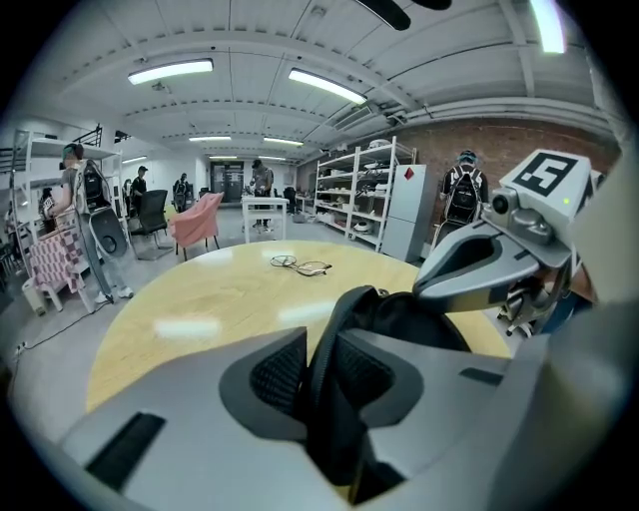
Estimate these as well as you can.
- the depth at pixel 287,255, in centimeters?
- 36.3 cm
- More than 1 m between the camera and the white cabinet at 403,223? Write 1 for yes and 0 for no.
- 1
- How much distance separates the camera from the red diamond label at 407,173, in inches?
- 75.1 in
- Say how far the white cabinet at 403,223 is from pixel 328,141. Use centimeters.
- 436.5 cm
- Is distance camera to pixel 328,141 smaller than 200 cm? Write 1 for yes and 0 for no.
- 0
